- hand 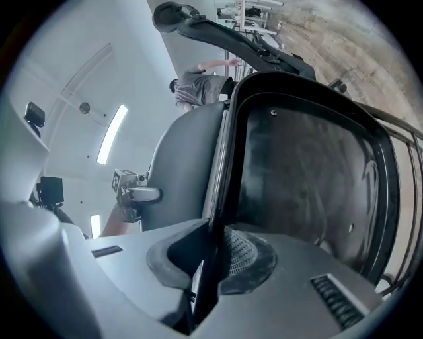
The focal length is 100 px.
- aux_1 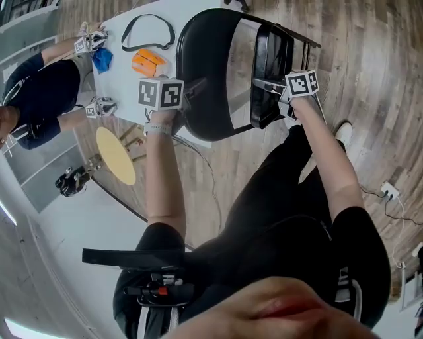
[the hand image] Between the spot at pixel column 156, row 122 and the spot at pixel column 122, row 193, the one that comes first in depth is the spot at pixel column 122, row 193.
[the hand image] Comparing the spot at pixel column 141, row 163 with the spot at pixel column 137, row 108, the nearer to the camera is the spot at pixel column 137, row 108.
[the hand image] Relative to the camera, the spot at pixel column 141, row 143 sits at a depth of 9.4 ft.
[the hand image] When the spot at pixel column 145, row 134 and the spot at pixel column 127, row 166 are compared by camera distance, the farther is the spot at pixel column 145, row 134.
